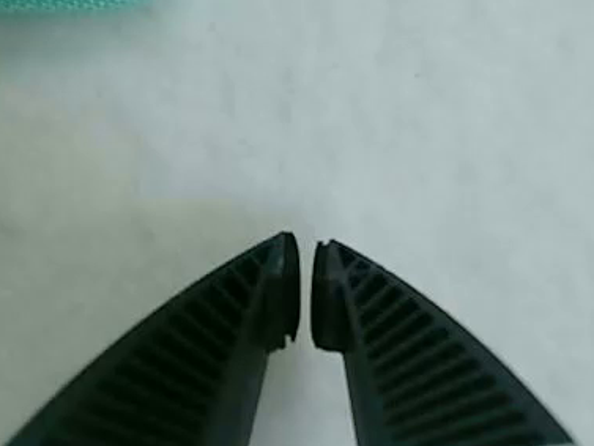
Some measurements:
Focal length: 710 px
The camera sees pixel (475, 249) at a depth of 16 centimeters.
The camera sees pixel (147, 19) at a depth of 16 centimeters.
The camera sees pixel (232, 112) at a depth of 16 centimeters.
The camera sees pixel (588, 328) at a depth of 15 centimeters.
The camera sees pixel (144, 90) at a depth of 16 centimeters.
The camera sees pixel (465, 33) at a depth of 16 centimeters.
